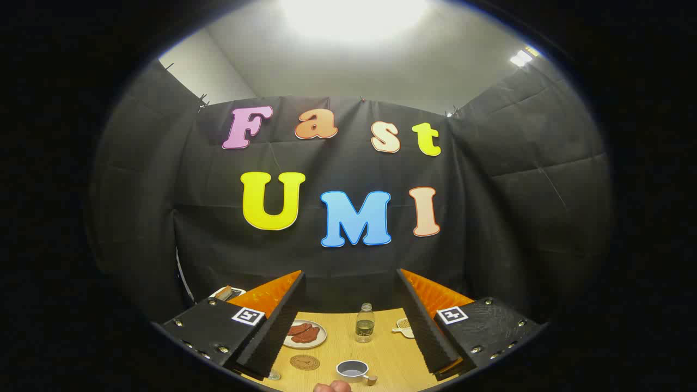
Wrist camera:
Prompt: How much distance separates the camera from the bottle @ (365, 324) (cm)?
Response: About 41.1 cm

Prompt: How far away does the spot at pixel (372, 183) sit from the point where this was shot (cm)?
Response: About 86.7 cm

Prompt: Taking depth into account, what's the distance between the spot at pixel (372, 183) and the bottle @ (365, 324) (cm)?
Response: About 69.3 cm

